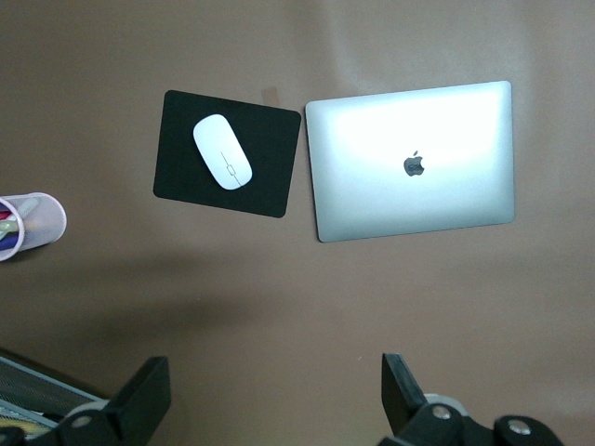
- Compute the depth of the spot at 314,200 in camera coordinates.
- 55.0 cm
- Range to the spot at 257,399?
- 60.2 cm
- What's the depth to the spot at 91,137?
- 54.4 cm
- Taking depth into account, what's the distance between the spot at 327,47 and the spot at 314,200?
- 22.3 cm
